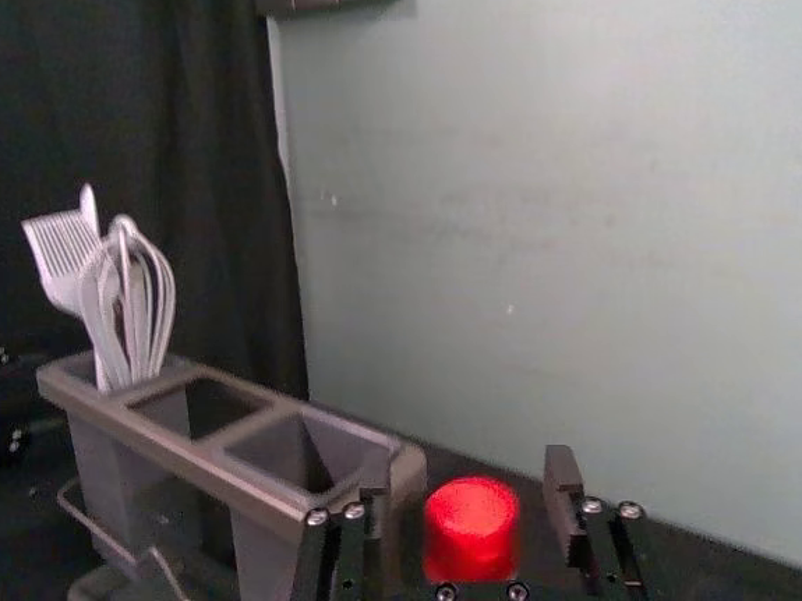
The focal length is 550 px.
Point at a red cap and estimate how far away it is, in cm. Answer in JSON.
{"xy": [472, 533], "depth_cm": 17.0}
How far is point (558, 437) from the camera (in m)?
0.80
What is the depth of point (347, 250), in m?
0.93
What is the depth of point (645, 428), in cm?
72.8
